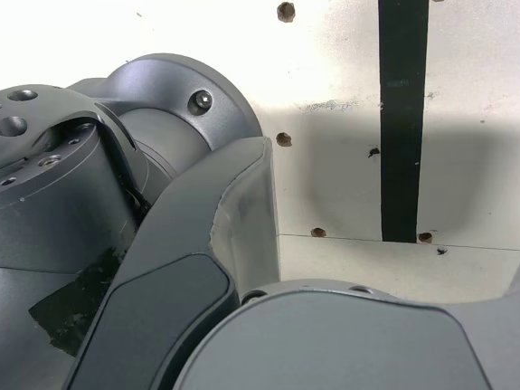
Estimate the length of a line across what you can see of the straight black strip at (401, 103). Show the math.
Actual size ≈ 2.0 cm
Edges: (380, 103), (423, 103)
Size in pixels = 423 − 380 = 43 px
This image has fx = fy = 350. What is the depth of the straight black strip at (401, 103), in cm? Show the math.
Depth = focal length × actual size / size in pixels = 350 × 2.0 / 43 = 16.3 cm
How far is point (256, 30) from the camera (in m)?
0.170
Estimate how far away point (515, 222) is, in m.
0.189
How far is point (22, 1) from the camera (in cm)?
19.5
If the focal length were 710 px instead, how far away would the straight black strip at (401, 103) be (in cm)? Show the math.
Depth = focal length × actual size / size in pixels = 710 × 2.0 / 43 = 33.0 cm
